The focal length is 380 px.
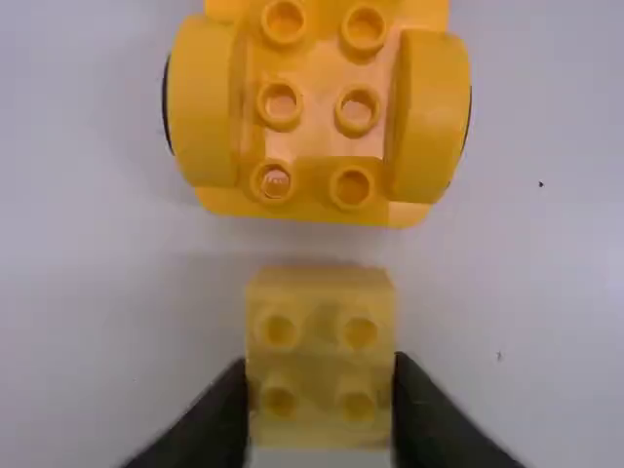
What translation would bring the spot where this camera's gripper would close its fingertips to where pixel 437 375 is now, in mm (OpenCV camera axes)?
(32, 4, 10)

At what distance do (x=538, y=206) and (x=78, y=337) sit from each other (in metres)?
0.130

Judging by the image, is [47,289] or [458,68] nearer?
[458,68]

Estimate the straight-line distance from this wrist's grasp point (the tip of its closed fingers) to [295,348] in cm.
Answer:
2.1

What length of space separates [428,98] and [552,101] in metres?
0.053

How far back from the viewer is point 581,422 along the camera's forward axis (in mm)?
106

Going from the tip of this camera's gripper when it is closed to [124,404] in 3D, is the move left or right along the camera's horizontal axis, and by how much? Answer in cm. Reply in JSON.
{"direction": "left", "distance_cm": 5.5}

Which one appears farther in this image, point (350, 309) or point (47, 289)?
point (47, 289)

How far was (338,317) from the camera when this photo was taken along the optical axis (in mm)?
78

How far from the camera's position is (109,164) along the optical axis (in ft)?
0.326

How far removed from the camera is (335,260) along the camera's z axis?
0.102 metres

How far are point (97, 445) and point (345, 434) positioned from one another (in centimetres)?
7.4

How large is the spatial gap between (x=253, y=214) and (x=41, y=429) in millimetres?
89

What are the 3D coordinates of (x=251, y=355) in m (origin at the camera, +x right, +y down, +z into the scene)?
(-0.014, 0.024, 0.079)

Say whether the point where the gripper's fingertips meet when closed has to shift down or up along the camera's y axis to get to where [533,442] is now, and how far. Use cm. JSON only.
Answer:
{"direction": "down", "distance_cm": 2.4}

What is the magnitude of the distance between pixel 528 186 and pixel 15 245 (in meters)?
0.138

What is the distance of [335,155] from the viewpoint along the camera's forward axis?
7.8cm

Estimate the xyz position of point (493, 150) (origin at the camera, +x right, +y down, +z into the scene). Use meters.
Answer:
(0.046, -0.023, 0.100)

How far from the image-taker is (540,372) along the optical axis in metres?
0.105

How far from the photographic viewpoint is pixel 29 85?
9.8cm

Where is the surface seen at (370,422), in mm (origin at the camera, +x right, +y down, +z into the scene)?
(10, 38, 78)

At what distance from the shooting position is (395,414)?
83 millimetres

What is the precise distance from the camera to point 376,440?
0.081 m

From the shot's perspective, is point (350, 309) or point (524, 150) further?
point (524, 150)

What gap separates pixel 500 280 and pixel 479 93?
0.050m
